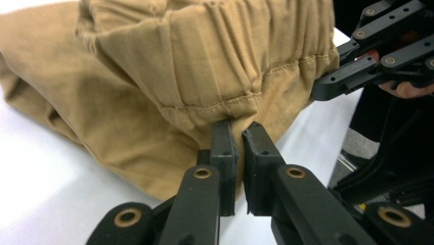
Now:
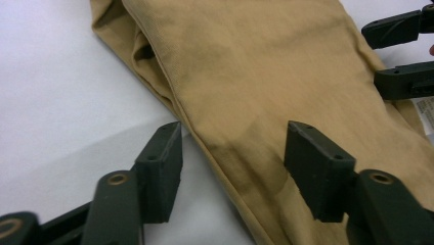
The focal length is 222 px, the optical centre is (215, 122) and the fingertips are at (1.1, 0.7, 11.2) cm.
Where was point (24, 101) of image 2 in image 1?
out of view
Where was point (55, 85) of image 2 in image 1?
out of view
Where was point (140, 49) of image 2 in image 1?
[52, 110]
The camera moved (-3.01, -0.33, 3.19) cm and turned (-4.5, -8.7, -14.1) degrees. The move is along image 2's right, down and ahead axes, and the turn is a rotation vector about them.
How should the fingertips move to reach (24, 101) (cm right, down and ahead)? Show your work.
In image 1: out of view, so can't triangulate
Depth ≈ 9.5 cm
Right of the camera = (x - centre x) × depth / focal length = (24 - 215) × 9.5 / 222 = -8.2 cm
Down from the camera = (y - centre y) × depth / focal length = (101 - 122) × 9.5 / 222 = -0.9 cm
From the fingertips = (right, down, depth) - fingertips = (-8.2, -0.9, 9.5) - (1.1, 0.7, 11.2) = (-9.3, -1.6, -1.7) cm
If I closed now, would that point be between the fingertips? no
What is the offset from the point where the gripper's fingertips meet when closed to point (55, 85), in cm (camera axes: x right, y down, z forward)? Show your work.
In image 1: out of view, so can't triangulate
Depth ≈ 10.2 cm
Right of the camera = (x - centre x) × depth / focal length = (55 - 215) × 10.2 / 222 = -7.4 cm
Down from the camera = (y - centre y) × depth / focal length = (85 - 122) × 10.2 / 222 = -1.7 cm
From the fingertips = (right, down, depth) - fingertips = (-7.4, -1.7, 10.2) - (1.1, 0.7, 11.2) = (-8.5, -2.4, -1.0) cm
If I closed now, would that point be between the fingertips? no
